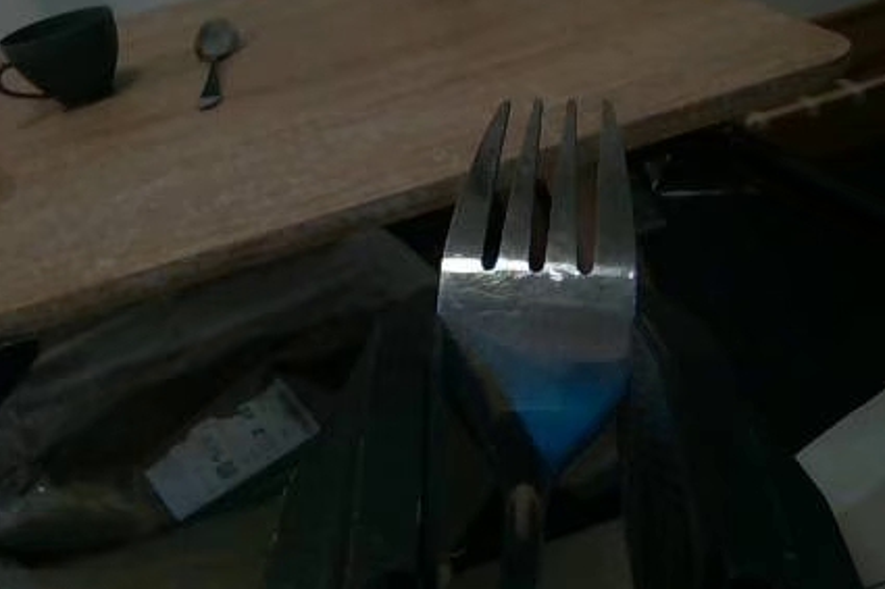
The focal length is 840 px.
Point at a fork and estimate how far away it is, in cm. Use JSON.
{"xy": [538, 321], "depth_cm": 9.7}
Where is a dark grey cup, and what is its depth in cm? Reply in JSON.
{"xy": [65, 55], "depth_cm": 65.3}
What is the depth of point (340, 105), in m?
0.543
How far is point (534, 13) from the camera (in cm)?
62.3
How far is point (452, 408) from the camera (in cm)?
9.8
